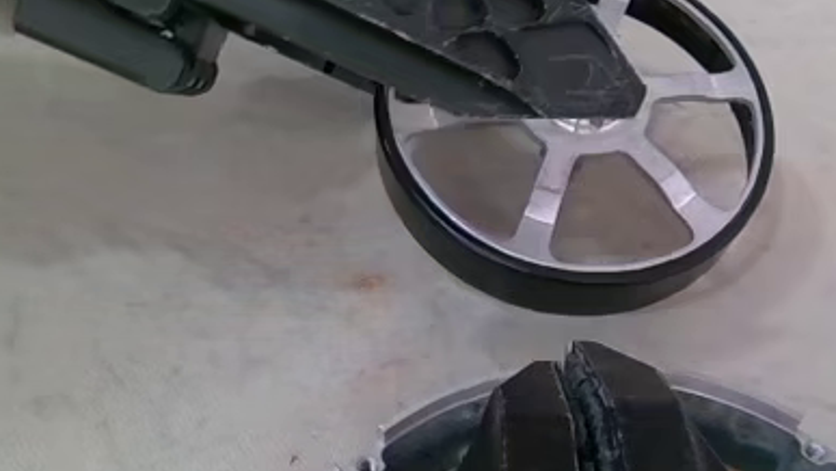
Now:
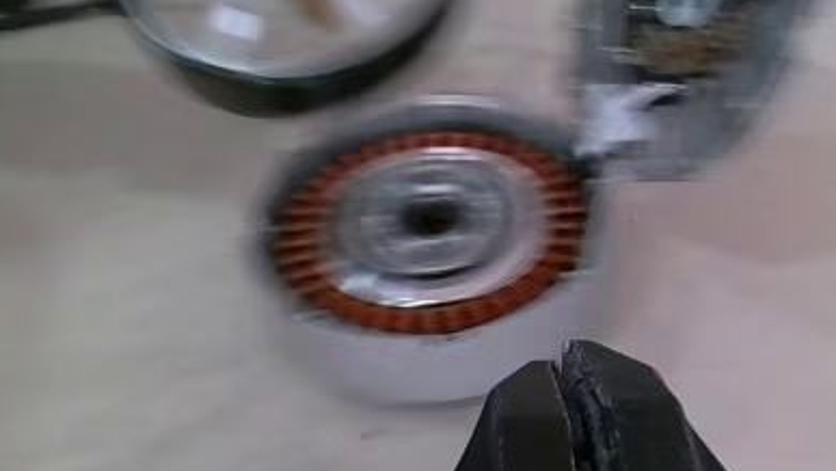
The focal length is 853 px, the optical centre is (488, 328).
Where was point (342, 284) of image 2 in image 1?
out of view
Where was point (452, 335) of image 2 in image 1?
out of view
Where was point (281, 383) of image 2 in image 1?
out of view
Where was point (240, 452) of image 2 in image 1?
out of view
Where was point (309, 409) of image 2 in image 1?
out of view
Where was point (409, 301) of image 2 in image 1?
out of view
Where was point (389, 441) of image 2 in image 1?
out of view
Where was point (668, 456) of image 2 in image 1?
on the gripper
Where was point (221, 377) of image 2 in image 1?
out of view
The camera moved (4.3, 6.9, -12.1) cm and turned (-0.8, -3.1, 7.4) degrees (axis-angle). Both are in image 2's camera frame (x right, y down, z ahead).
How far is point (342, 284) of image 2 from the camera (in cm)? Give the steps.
In image 1: out of view, so can't triangulate
Estimated depth ≈ 20.8 cm
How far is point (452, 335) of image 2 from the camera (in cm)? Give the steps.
In image 1: out of view, so can't triangulate
Estimated depth ≈ 19.3 cm
